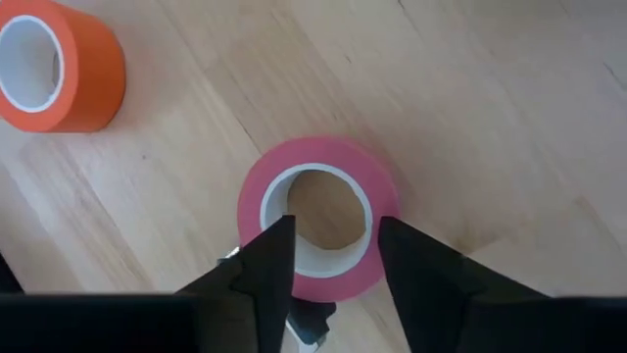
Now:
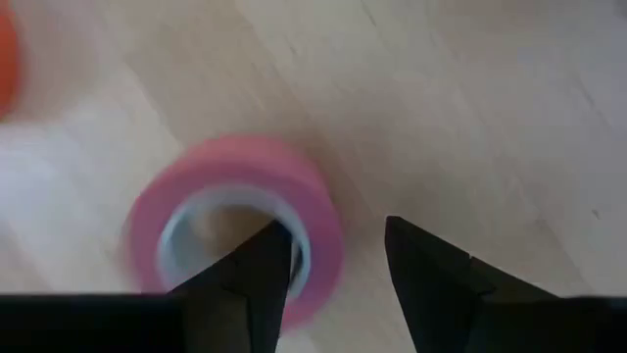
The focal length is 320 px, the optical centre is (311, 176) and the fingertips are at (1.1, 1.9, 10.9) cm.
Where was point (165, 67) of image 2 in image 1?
[237, 77]
